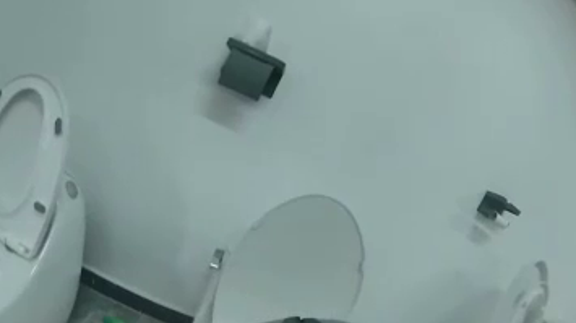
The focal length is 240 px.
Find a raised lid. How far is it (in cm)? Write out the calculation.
Position in the image: (292, 263)
Endpoints: (224, 268), (363, 253)
Apparent span = sqrt((363 - 224)^2 + (268 - 253)^2) = 140 px
Physical span ≈ 35.3 cm
Depth = focal length * physical span / apparent span = 240 * 35.3 / 140 = 60.5 cm
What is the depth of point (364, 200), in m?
0.887
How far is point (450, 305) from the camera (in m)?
1.068
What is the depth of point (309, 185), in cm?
85.5
